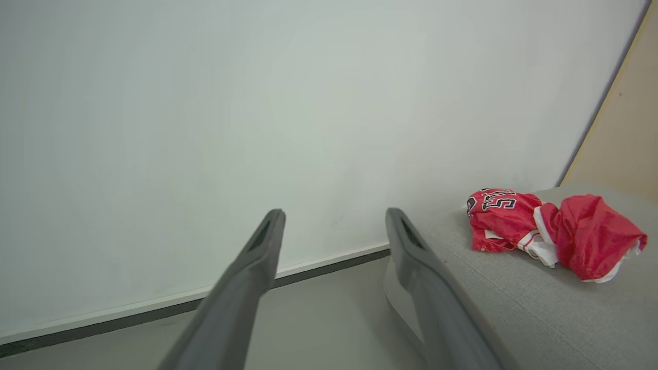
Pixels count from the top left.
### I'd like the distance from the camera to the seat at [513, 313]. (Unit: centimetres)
About 40.0 centimetres

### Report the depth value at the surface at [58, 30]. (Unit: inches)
About 13.4 inches

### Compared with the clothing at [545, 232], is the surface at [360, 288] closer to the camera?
Nope

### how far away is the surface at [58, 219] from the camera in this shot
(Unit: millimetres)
About 448 millimetres

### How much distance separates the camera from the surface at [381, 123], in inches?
About 26.6 inches

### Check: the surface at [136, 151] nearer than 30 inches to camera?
Yep

